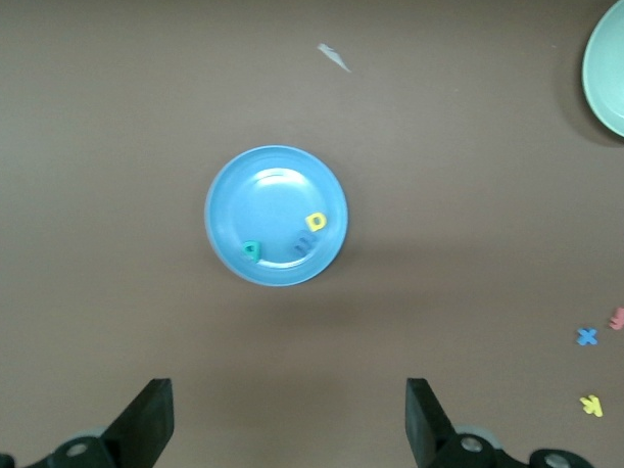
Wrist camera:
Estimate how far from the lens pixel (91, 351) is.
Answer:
about 62.0 centimeters
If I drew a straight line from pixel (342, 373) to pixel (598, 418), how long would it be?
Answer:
about 39.7 centimeters
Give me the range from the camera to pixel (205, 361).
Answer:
about 61.2 centimeters
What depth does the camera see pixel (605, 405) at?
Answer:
about 59.0 centimeters
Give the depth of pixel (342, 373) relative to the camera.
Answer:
about 60.3 centimeters
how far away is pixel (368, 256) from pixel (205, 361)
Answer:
about 29.8 centimeters
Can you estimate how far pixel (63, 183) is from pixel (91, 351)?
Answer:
about 26.2 centimeters
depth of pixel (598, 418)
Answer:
about 59.3 centimeters
